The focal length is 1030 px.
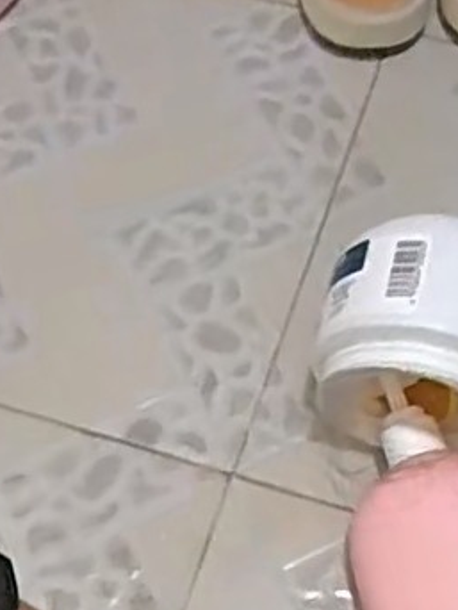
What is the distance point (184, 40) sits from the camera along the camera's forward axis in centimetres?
63.4

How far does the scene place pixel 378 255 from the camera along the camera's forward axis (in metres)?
0.442

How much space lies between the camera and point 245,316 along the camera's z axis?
1.759ft

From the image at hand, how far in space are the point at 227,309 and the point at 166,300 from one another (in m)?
0.032

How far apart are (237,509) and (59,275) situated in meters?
0.163

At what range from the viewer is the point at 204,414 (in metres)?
0.508

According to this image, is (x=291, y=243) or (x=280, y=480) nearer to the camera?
(x=280, y=480)

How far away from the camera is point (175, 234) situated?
1.848 ft

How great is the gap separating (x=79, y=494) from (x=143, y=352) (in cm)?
8.0

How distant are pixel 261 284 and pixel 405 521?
0.534ft

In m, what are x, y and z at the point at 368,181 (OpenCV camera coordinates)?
(0.078, -0.069, 0.577)

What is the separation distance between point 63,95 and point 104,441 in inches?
8.60

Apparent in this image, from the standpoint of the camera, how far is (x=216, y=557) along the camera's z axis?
472 millimetres

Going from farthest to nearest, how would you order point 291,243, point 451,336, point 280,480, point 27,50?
point 27,50 → point 291,243 → point 280,480 → point 451,336

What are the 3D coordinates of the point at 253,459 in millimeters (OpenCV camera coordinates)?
(12, 75, 496)

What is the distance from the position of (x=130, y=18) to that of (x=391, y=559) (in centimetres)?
38.0

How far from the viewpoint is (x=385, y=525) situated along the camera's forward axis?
0.434m

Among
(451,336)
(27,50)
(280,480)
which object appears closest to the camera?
(451,336)

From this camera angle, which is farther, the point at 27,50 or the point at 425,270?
the point at 27,50

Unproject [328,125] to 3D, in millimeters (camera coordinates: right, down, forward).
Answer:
(58, -103, 598)

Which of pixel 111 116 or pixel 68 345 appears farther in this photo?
pixel 111 116

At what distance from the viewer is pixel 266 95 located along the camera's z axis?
601 millimetres

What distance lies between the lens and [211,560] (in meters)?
0.472
